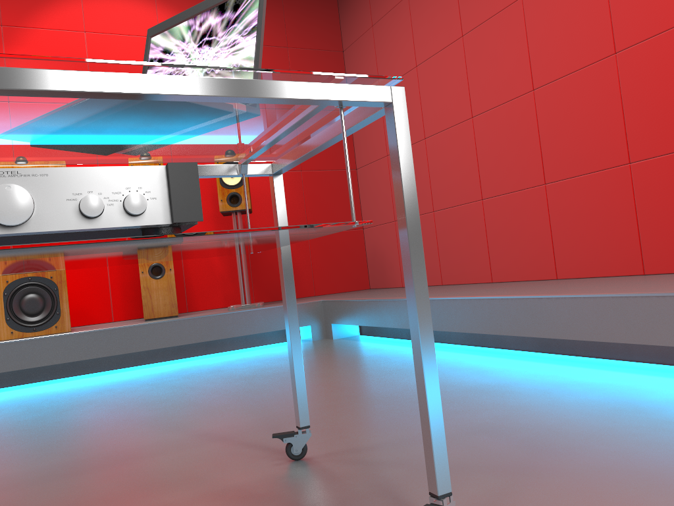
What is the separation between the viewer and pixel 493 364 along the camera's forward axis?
2.22 meters

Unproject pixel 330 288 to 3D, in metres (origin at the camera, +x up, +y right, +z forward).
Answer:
(-0.29, -0.06, 4.67)

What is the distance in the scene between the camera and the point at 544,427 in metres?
1.36

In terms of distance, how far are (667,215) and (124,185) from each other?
241cm

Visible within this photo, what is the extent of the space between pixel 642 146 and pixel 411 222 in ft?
6.97

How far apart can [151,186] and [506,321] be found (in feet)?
5.84

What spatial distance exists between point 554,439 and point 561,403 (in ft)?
1.03

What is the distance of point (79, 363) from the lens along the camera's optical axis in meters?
3.30

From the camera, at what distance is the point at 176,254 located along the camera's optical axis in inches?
41.2

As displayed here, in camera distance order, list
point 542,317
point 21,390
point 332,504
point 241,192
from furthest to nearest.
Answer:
point 241,192 → point 21,390 → point 542,317 → point 332,504

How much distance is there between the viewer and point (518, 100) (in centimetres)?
317

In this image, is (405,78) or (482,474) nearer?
(482,474)

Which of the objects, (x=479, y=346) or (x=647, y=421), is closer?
(x=647, y=421)

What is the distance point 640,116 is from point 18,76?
8.38 ft

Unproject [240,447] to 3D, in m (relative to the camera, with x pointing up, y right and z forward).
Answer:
(-0.49, -0.24, 1.48)

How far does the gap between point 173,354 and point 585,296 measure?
2.47 m

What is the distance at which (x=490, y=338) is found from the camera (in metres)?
2.64

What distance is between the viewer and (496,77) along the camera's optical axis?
3.30m

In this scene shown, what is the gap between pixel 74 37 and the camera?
3.98 metres

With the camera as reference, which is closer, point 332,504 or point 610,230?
point 332,504

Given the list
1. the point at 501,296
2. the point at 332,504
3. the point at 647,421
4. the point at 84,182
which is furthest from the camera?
the point at 501,296

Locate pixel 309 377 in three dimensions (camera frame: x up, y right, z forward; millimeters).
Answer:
(-509, -111, 2380)

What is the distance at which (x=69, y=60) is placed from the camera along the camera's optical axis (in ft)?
2.20
